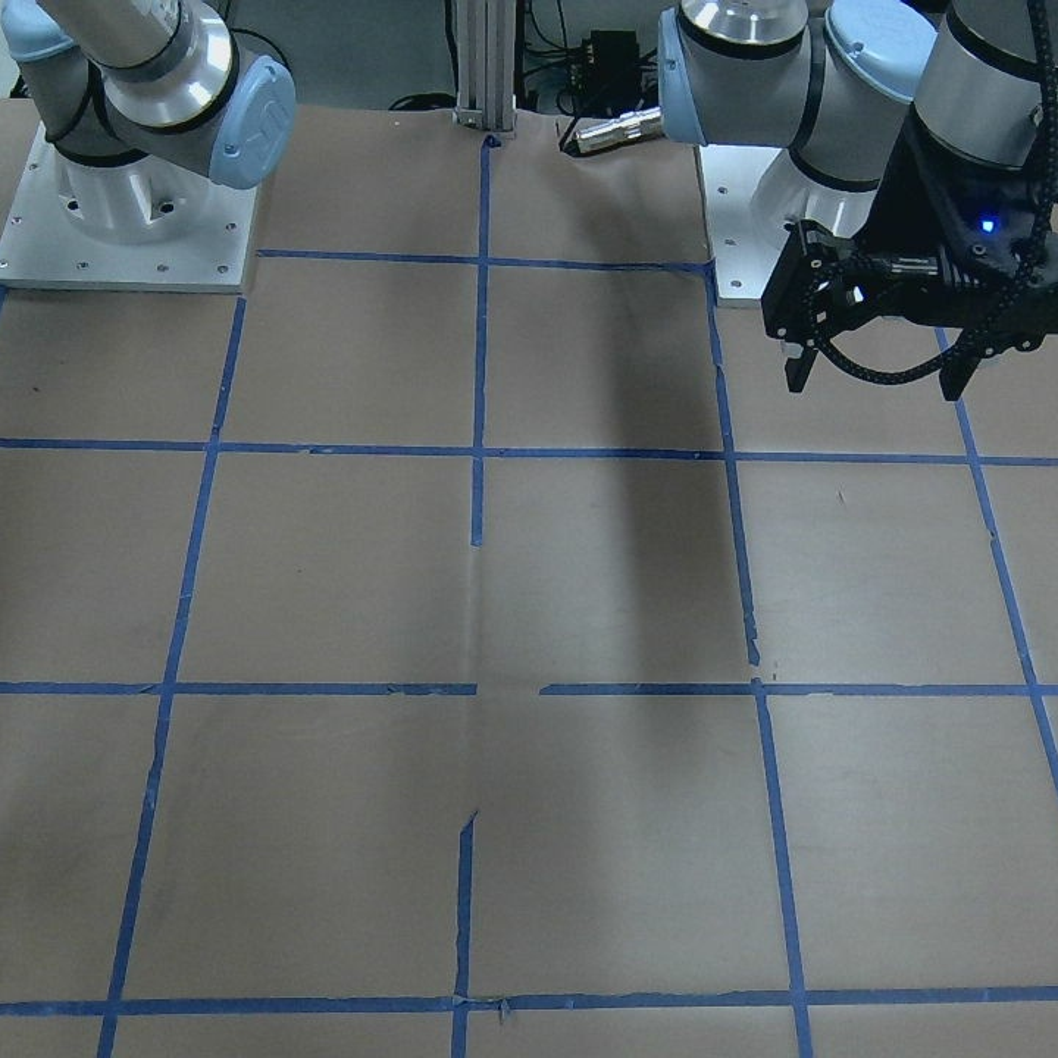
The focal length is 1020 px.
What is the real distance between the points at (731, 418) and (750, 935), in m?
0.477
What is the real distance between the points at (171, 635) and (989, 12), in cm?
73.6
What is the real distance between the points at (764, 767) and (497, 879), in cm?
23.3
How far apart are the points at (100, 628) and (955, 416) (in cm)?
82.0
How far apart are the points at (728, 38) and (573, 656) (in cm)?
55.6
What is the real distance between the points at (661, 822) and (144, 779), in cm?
40.6
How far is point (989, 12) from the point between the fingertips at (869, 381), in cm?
23.0
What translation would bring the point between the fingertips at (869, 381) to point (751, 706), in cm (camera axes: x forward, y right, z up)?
25.8, -2.0, -23.3
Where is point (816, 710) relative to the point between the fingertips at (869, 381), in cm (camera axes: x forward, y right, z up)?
25.8, 3.4, -23.7
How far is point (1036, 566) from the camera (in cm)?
93.9
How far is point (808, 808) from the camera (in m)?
0.814
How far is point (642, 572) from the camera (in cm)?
90.9
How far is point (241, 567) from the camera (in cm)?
90.1
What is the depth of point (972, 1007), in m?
0.746
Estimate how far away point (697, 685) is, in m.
0.861
